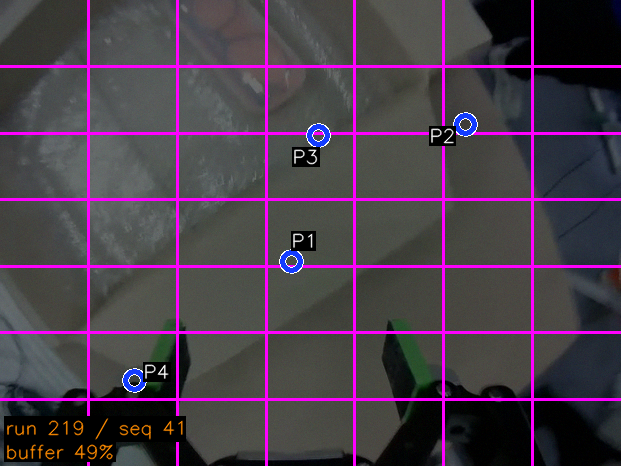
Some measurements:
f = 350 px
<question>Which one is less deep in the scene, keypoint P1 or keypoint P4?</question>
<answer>Keypoint P4.</answer>
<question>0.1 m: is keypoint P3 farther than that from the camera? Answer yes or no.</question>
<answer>Yes.</answer>
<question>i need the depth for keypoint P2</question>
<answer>About 0.32 m.</answer>
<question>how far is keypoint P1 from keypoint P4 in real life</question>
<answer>About 0.18 m.</answer>
